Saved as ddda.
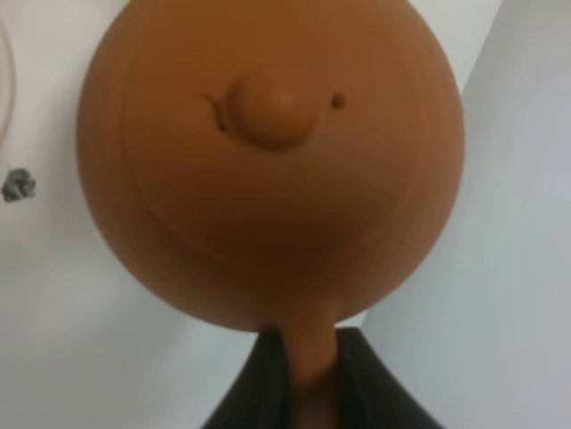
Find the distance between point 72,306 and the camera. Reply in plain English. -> The depth is 180 mm.
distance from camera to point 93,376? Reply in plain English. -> Point 93,376 sits about 196 mm away.
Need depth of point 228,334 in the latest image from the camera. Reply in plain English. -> Its depth is about 252 mm.
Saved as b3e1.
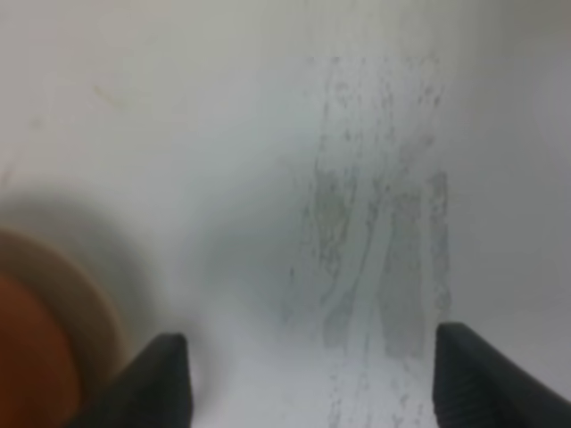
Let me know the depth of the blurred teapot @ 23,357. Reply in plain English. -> It's roughly 160 mm from the lens.
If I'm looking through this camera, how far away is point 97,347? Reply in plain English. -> Approximately 180 mm.
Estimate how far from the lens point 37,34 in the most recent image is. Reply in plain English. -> Close to 200 mm.
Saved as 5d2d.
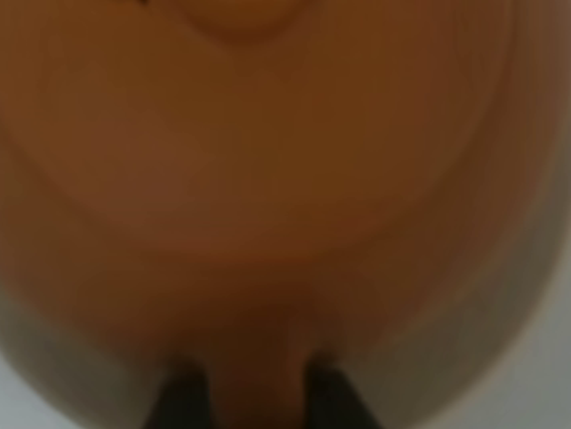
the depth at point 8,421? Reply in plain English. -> Maybe 173 mm.
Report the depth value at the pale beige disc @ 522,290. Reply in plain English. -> It's 170 mm away.
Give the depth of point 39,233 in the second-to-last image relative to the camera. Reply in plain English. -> Roughly 188 mm.
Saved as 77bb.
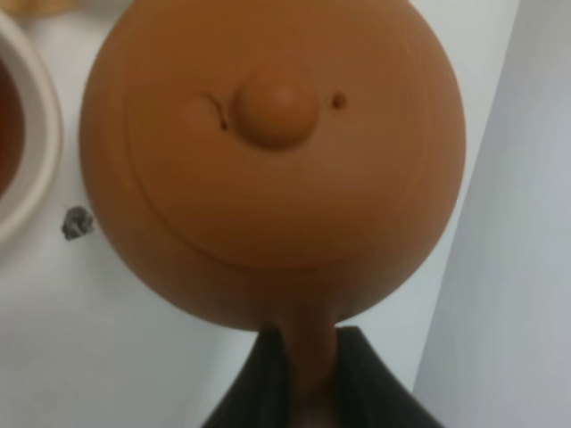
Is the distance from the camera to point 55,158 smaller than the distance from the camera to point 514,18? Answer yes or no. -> Yes.
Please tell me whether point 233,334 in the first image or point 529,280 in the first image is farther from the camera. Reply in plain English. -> Point 529,280 in the first image, by depth.
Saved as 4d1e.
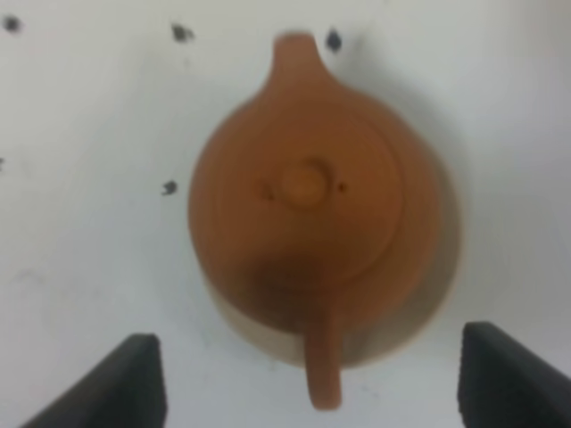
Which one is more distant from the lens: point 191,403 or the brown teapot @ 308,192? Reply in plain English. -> Point 191,403, I'd say.
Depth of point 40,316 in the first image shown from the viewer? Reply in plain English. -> 172 mm from the camera.
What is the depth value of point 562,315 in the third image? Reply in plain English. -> Approximately 172 mm.
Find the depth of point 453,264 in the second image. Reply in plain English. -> Looks like 183 mm.
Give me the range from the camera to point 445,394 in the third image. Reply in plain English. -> Maybe 170 mm.
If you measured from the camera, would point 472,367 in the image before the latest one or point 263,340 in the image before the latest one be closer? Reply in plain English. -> Point 263,340 in the image before the latest one is the nearer one.
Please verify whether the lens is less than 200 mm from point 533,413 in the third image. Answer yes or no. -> Yes.
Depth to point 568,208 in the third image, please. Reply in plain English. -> 172 mm, roughly.
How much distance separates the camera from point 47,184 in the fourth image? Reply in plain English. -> Looks like 114 mm.
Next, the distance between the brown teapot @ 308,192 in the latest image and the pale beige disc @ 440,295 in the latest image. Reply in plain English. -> 89 mm or so.
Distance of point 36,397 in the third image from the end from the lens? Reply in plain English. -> 173 mm from the camera.
